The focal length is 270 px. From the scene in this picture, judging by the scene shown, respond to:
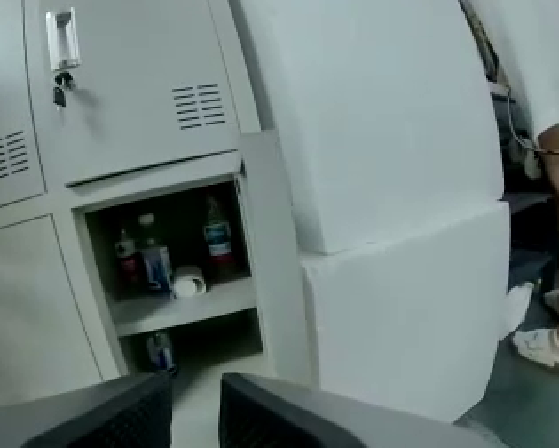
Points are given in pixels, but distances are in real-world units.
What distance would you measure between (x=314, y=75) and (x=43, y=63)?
395 millimetres

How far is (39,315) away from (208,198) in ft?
1.39

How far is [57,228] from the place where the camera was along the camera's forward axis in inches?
11.30

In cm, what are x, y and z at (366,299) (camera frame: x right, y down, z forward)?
(13.3, 11.0, 40.3)

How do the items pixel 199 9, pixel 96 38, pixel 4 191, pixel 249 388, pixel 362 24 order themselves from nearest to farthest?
pixel 249 388, pixel 4 191, pixel 96 38, pixel 199 9, pixel 362 24

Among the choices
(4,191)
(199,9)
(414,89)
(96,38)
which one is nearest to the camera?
(4,191)

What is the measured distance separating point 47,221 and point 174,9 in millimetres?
372

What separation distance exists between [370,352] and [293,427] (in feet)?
1.33

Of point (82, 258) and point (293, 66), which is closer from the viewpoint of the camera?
point (82, 258)

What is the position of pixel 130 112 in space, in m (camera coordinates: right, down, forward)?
(-0.193, -0.156, 0.311)

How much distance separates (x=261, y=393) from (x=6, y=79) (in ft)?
1.64

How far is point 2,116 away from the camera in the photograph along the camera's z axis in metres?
0.24

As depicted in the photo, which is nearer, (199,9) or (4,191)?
(4,191)

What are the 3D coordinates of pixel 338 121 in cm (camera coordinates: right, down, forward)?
(8.6, -14.2, 37.9)

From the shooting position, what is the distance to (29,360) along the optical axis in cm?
26.9

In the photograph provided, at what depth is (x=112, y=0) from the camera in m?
0.29

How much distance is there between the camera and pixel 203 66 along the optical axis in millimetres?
351

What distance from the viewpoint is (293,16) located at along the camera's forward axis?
1.142ft

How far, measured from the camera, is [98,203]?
31.2 cm

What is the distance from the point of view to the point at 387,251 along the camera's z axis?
0.41 meters

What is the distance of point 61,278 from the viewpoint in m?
0.29

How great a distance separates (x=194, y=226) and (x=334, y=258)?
0.38m
